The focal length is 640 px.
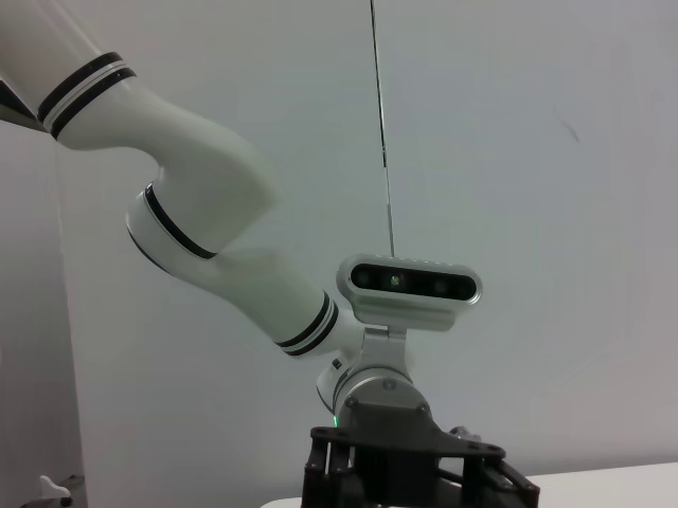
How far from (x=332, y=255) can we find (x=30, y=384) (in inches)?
35.26

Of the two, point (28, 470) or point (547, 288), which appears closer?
point (547, 288)

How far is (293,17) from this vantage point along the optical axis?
0.740m

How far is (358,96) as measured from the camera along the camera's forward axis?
0.747 metres

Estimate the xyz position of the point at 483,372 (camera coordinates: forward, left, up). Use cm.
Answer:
(77.2, -16.5, -14.0)

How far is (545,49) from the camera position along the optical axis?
748 mm

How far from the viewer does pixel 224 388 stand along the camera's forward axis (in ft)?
2.544

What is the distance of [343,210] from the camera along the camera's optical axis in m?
0.754

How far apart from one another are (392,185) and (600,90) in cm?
26.4

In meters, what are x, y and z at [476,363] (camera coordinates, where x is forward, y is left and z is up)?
(0.771, -0.156, -0.130)

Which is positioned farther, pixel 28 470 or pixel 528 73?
pixel 28 470

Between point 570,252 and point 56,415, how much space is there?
3.565 feet

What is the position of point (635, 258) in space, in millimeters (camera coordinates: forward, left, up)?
(768, -343, -4)

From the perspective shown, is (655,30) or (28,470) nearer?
(655,30)

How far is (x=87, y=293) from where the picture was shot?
767 millimetres

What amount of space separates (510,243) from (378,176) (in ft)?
0.573

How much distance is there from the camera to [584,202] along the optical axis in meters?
0.757

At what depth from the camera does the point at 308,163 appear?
29.51 inches

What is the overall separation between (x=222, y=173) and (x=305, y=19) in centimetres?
40.0

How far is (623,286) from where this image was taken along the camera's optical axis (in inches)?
30.35

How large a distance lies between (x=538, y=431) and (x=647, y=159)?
347 millimetres
